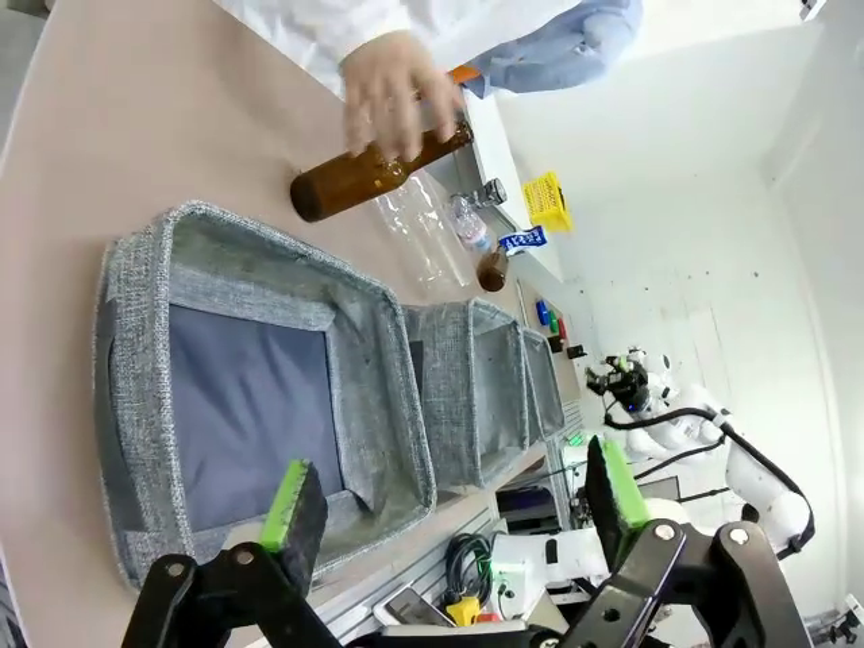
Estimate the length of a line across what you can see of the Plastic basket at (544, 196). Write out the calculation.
Actual size ≈ 28.1 cm
Opposite edges: (537, 179), (555, 231)
Size in the image = √((555 - 537)² + (231 - 179)²) = 55 px
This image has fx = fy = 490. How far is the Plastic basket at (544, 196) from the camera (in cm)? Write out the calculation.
Depth = focal length × actual size / size in the image = 490 × 28.1 / 55 = 250.3 cm
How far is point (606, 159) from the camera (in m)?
2.918
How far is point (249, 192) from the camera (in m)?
0.416
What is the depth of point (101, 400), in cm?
23.1
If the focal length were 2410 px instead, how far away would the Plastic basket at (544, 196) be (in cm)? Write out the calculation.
Depth = focal length × actual size / size in the image = 2410 × 28.1 / 55 = 1231.3 cm
